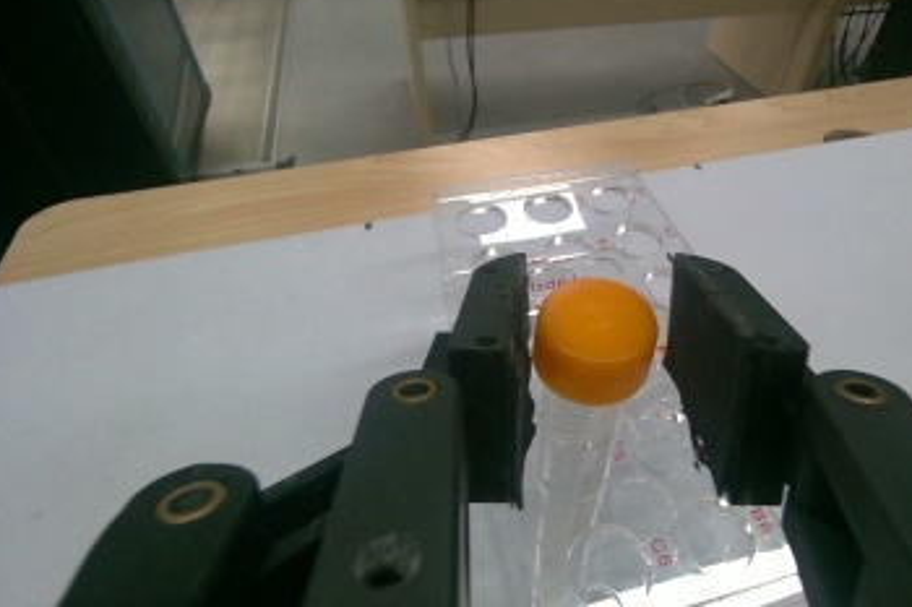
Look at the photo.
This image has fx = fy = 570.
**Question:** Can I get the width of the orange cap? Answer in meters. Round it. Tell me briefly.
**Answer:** My estimate is 0.02 m.

